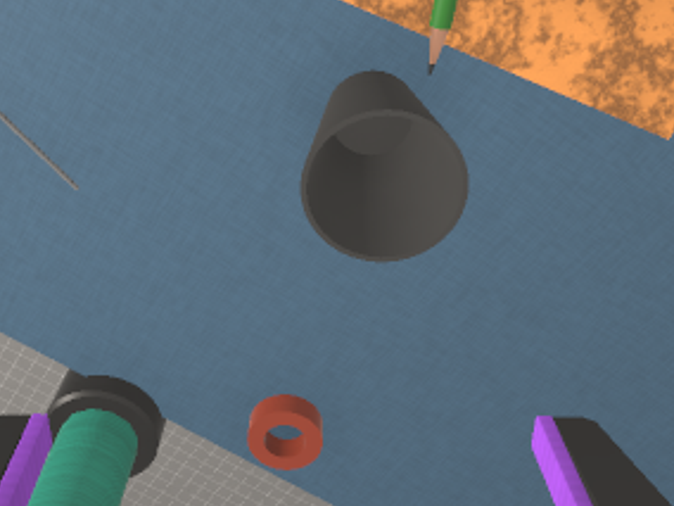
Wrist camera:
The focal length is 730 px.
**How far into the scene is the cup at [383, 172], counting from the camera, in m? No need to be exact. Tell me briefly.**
Around 0.44 m.

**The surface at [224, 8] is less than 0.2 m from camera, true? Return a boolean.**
false

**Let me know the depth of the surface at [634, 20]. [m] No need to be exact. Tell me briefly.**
About 0.43 m from the camera.

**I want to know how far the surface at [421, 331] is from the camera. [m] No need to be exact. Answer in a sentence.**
It's roughly 0.54 m from the lens.

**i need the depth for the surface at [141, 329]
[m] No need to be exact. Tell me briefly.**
Roughly 0.53 m from the viewpoint.

